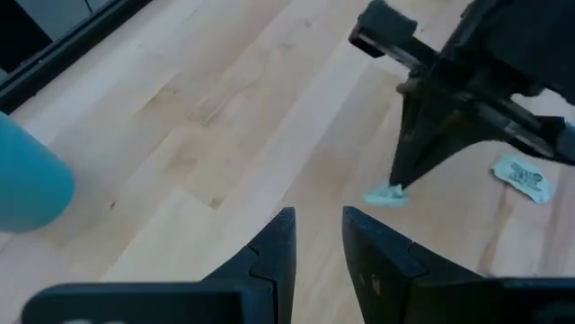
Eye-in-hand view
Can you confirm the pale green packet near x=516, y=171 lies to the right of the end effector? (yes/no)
Yes.

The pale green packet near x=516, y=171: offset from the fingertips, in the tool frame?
Right 222 mm, down 52 mm, forward 181 mm.

